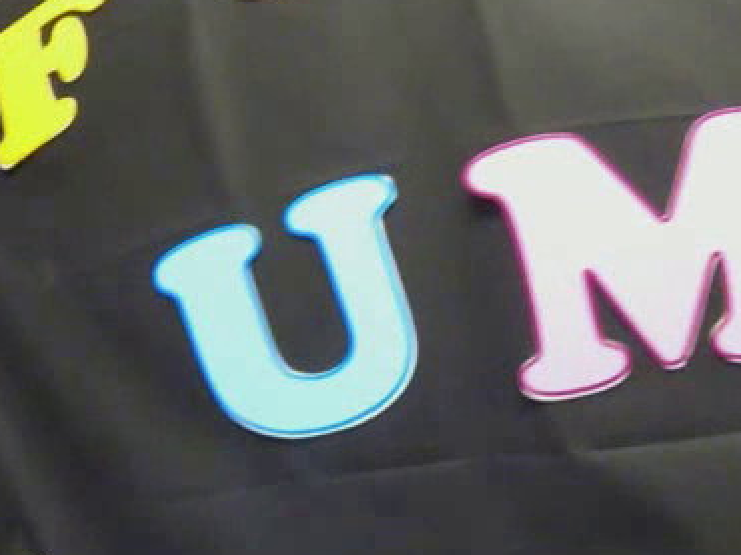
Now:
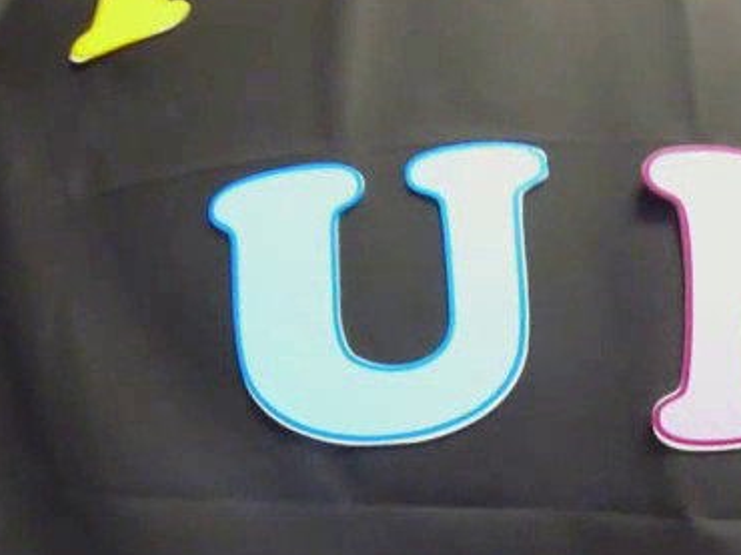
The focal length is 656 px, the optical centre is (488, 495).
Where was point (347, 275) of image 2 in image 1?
[268, 311]
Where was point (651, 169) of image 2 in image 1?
[472, 175]
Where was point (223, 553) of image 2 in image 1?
[246, 530]
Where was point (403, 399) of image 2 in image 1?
[334, 397]
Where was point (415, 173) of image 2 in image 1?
[293, 220]
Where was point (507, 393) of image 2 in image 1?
[409, 378]
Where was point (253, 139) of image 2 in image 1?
[167, 213]
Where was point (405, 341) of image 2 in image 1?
[324, 353]
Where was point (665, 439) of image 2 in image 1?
[534, 395]
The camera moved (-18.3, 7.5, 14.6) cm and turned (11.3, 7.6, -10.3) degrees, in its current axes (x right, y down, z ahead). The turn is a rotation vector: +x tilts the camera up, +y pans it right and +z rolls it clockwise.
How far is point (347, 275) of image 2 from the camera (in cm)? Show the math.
In image 1: (268, 311)
Lens distortion: too large to triangulate
Depth by eye ≈ 56.1 cm
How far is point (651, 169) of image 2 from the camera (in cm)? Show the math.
In image 1: (472, 175)
Lens distortion: too large to triangulate
Depth by eye ≈ 51.1 cm
